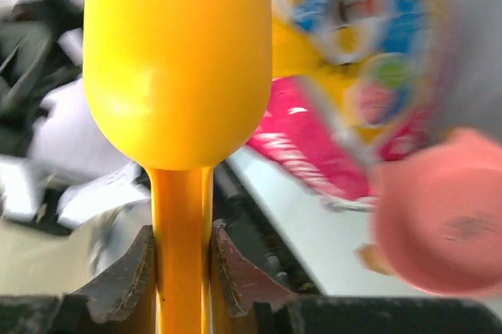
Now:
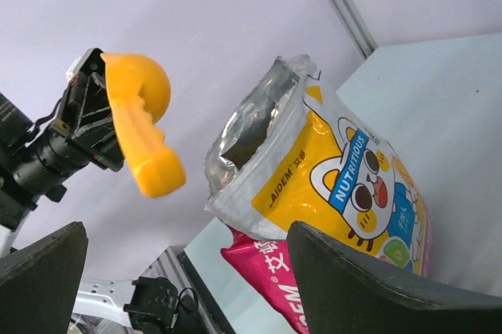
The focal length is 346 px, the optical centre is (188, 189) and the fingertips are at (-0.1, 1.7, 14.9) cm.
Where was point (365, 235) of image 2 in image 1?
[340, 60]
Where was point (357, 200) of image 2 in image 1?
[339, 14]
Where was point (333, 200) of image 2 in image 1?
[300, 20]
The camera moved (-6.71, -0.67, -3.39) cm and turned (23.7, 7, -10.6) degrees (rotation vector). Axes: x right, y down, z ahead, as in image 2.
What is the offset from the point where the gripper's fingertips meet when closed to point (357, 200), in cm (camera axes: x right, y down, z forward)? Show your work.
Match in image 1: (339, 14)
Lens distortion: small
With the camera's turn undone = (339, 14) rotated by (-23.7, -7, 10.6) degrees = (293, 195)
Shift in x = 293 - 357 = -64 px
Pixels from centre = 293 - 188 = 105 px
Depth = (focal length * move right - pixels from centre * move ahead) / shift = (346 * (-6.71) - 105 * (-3.39)) / (-64) = (-2321.66 - (-355.95)) / (-64) = -1965.71 / (-64) = 30.7 cm
Right of the camera: about 15.1 cm
Down from the camera: about 1.0 cm
From the fingertips = (right, down, depth) - fingertips = (15.1, 1.0, 30.7) - (-0.1, 1.7, 14.9) = (15.2, -0.7, 15.8) cm
Between the fingers? no
